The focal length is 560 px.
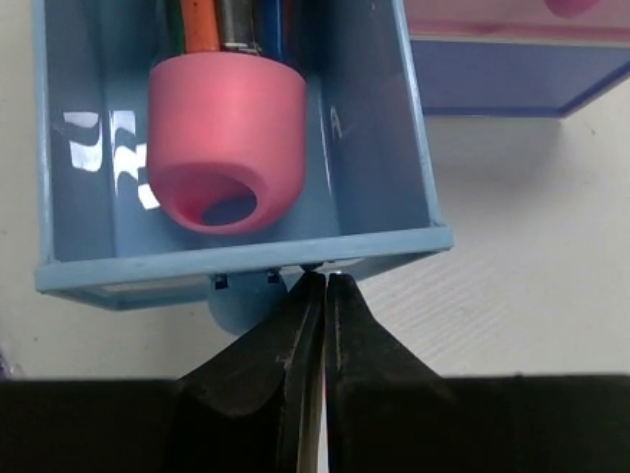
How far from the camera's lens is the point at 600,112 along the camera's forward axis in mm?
304

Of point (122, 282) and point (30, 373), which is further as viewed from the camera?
point (30, 373)

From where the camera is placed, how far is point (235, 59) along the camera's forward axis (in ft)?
0.436

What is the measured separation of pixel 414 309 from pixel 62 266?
189 mm

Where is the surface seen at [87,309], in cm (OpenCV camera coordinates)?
(-9.4, 3.0, 23.9)

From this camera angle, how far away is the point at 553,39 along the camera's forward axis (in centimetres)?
20.7

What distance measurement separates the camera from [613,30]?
209 mm

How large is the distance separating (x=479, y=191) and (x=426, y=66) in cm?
7.9

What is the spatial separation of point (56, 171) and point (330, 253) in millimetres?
56

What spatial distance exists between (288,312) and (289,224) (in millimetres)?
55

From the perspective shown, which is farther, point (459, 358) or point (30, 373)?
point (459, 358)

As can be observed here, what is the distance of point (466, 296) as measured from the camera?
26.9cm

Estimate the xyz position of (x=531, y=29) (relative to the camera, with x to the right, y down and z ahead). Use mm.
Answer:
(81, -78, 204)

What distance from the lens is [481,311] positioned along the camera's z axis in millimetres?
269

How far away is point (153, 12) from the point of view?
0.555 feet

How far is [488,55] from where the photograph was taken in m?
0.224

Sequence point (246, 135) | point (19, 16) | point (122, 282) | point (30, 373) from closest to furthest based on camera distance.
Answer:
1. point (122, 282)
2. point (246, 135)
3. point (30, 373)
4. point (19, 16)

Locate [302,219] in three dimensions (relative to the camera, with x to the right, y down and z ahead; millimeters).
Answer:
(-3, -5, 165)

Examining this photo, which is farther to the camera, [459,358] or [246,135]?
[459,358]

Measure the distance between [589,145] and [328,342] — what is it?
10.14 inches

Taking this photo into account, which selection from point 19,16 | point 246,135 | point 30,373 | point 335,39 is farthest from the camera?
point 19,16

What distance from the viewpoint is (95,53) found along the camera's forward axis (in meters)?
0.155

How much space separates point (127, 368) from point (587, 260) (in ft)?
0.746
